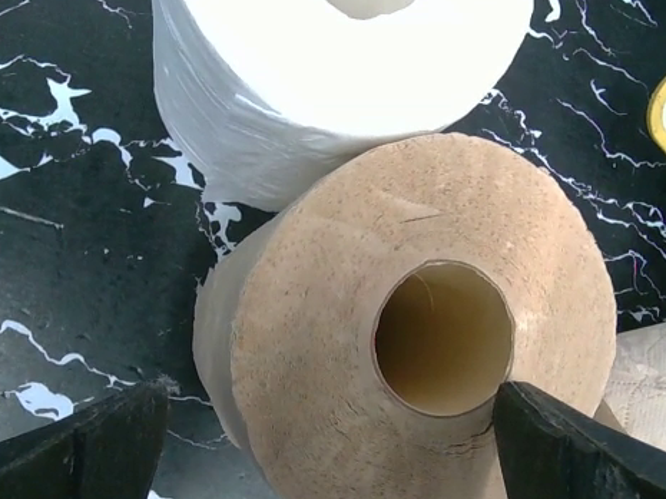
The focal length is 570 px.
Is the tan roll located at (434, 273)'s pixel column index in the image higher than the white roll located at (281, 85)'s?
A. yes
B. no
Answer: A
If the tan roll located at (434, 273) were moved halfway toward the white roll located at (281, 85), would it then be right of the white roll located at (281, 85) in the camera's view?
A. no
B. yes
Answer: B
